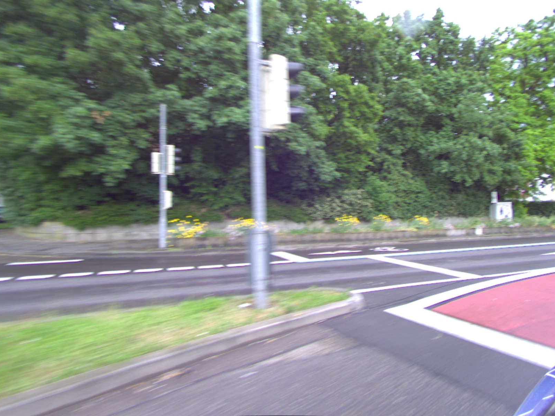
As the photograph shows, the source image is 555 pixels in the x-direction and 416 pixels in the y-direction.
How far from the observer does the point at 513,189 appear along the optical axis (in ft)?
87.0

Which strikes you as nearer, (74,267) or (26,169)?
(74,267)

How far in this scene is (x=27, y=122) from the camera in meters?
9.88

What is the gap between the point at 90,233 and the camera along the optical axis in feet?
41.0

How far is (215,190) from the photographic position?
590 inches

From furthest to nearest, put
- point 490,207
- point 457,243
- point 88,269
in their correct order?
point 490,207 > point 457,243 > point 88,269

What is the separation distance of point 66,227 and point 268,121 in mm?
10776

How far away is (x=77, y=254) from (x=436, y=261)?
380 inches

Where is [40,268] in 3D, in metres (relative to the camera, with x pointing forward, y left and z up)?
(7.74, 5.27, -1.31)

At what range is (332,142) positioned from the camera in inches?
780

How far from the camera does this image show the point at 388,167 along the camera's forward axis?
19015 millimetres

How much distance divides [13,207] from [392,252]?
13.4 meters

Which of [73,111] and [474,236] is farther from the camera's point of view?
[474,236]

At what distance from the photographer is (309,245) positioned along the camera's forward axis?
1170 cm

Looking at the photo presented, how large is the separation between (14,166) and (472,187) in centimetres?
2426

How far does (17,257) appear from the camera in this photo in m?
9.07

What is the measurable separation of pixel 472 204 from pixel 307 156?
14.0m

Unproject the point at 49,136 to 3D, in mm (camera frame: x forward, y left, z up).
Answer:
(8978, 5908, 1783)

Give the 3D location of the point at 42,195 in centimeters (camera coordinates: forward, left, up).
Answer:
(1205, 817, 43)

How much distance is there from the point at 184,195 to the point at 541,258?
13.2 metres

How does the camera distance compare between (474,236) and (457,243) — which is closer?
(457,243)

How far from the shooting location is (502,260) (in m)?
9.29

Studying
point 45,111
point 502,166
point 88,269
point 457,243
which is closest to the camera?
point 88,269
